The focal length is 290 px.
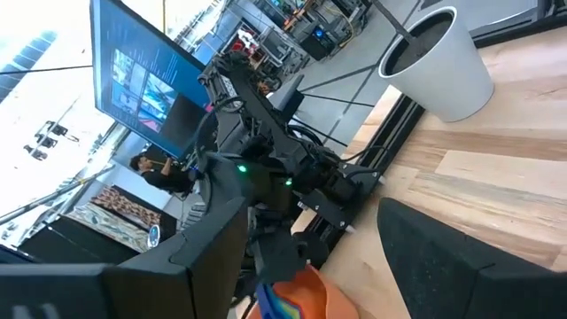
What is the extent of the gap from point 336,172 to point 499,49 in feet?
1.145

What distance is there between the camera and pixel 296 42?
5509 mm

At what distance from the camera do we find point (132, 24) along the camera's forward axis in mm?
714

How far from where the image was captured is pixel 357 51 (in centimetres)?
394.8

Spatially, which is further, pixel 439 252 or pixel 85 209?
pixel 85 209

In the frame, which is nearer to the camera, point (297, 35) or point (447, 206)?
point (447, 206)

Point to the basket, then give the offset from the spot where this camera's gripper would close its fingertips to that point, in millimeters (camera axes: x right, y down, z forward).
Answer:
[306, 288], offset (16, 171, 320)

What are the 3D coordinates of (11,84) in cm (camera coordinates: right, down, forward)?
(-315.4, -86.7, 326.4)

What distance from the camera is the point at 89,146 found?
4766 mm

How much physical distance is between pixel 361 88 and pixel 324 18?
2484mm

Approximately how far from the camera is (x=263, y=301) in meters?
0.398

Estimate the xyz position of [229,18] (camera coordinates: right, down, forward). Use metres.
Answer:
(-1.085, -2.641, 5.332)

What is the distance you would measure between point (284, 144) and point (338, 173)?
132mm

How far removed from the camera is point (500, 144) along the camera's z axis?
1.256 ft

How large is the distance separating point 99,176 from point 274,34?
13.481ft

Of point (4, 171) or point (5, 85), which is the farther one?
point (4, 171)

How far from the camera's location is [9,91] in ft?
10.716

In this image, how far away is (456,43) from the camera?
0.391 m
